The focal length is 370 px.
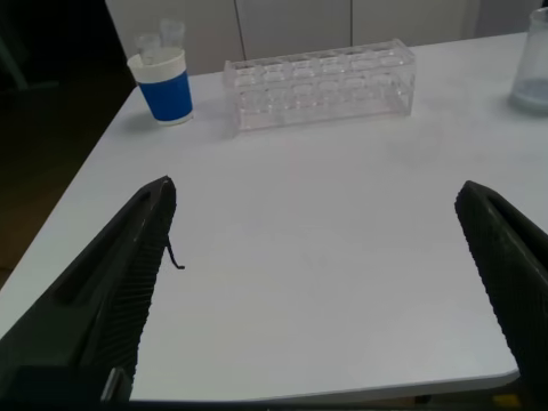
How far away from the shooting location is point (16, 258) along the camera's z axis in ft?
4.981

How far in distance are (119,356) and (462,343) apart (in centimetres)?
24.3

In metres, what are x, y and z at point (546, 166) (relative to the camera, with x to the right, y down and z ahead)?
(0.280, -0.041, 0.370)

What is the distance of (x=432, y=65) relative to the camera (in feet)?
1.916

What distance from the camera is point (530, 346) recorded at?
80mm

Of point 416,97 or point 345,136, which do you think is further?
point 416,97

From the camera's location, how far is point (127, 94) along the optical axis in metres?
2.664

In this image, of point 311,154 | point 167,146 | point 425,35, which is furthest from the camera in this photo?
point 425,35

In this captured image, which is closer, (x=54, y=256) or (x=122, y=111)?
(x=54, y=256)

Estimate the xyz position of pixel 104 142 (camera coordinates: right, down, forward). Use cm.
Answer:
(-24.0, -9.0, 52.6)

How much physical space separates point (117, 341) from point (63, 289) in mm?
15

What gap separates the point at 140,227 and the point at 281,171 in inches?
13.13

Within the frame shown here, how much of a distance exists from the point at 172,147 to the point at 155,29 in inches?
36.13

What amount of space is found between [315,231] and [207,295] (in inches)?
4.44

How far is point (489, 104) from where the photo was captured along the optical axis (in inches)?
18.63

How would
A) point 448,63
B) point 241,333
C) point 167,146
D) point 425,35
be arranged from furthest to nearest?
point 425,35, point 448,63, point 167,146, point 241,333

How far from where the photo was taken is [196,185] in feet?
1.378

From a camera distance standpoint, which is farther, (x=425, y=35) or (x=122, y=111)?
(x=425, y=35)

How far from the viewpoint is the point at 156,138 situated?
514 millimetres

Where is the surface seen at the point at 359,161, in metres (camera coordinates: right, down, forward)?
(0.096, -0.050, 0.415)

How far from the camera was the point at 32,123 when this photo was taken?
8.190ft

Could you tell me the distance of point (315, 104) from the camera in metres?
0.479

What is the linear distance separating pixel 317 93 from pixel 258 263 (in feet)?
0.828
